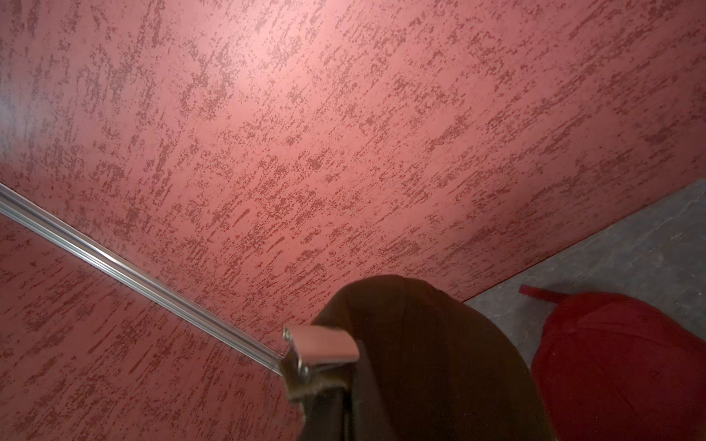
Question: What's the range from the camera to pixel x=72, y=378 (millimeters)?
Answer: Around 484mm.

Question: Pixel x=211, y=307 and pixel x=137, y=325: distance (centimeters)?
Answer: It comes to 15.7cm.

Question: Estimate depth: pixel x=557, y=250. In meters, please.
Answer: Looks like 0.473m.

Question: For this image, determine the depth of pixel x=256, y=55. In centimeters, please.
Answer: Its depth is about 34.9cm.

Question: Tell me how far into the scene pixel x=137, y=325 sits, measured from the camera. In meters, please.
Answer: The depth is 0.596m.

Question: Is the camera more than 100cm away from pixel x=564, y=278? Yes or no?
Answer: No

